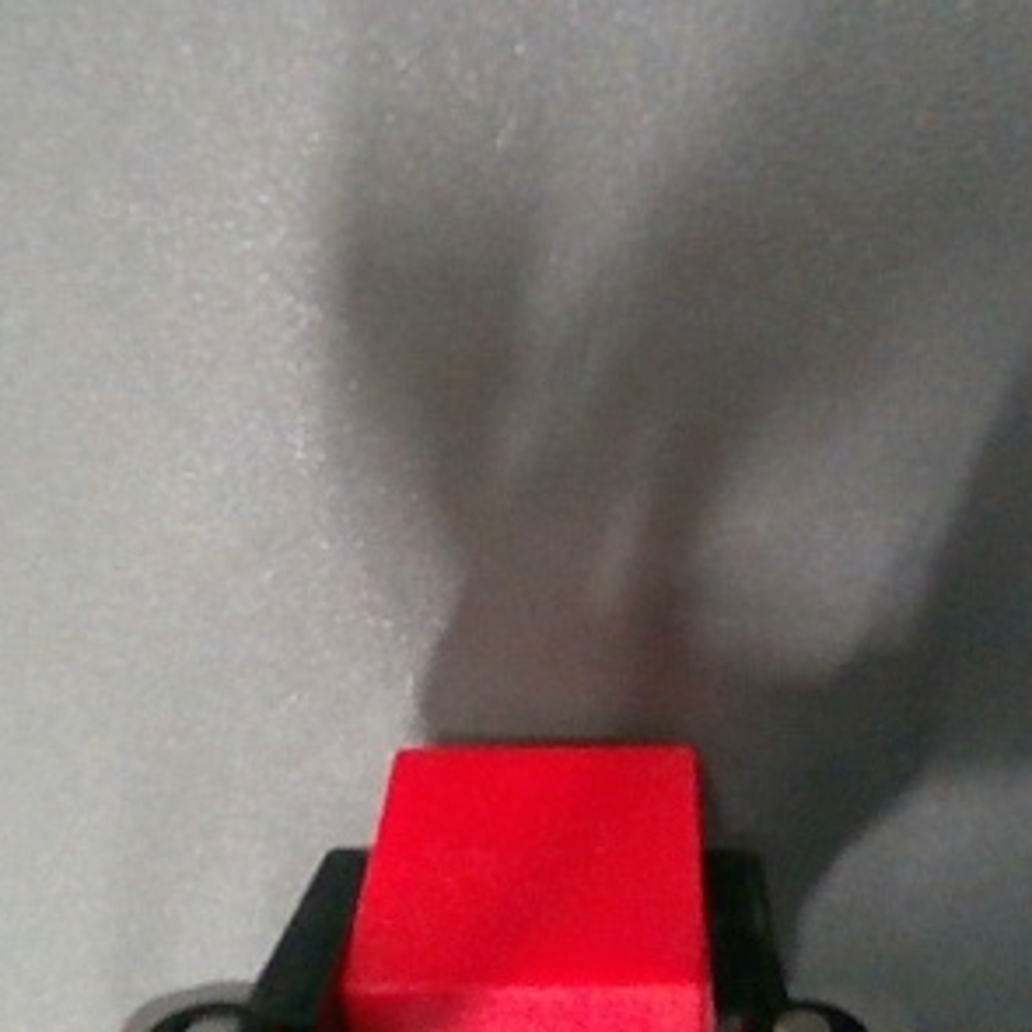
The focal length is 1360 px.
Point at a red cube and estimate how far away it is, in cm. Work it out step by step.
Position in the image: (526, 970)
Endpoints: (344, 977), (708, 977)
Apparent span = 708 - 344 = 364 px
Actual span ≈ 3.5 cm
Distance from the camera = focal length × actual span / apparent span = 1360 × 3.5 / 364 = 13.1 cm
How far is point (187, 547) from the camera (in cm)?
15.6
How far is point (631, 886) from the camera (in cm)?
13.7
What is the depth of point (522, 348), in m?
0.137
